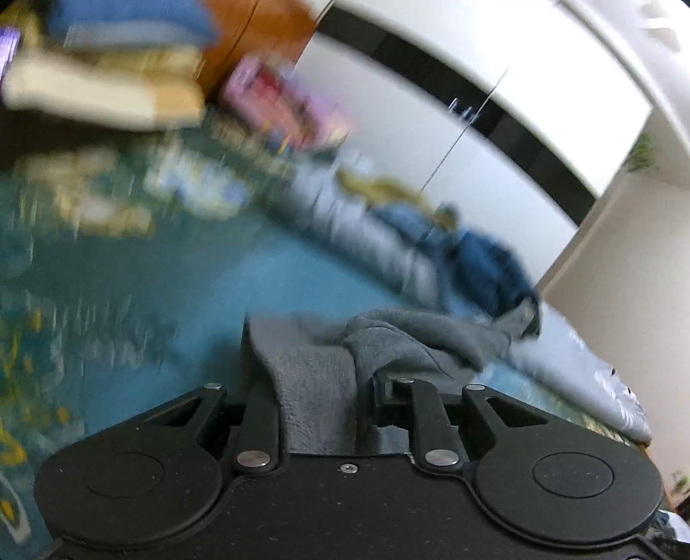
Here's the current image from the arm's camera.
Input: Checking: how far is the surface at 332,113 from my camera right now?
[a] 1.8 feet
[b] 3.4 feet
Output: b
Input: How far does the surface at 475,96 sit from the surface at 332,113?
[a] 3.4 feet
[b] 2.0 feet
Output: a
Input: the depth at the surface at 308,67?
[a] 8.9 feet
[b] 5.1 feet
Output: b
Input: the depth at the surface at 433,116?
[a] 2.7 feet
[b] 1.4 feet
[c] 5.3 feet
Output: c
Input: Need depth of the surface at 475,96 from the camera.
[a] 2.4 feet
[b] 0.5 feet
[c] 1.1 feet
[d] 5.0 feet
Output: d
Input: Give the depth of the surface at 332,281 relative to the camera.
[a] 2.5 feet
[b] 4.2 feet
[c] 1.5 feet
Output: c
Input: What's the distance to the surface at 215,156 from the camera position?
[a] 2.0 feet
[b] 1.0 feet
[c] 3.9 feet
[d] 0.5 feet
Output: a
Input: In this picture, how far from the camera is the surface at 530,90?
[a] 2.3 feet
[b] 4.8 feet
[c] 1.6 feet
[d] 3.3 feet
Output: b
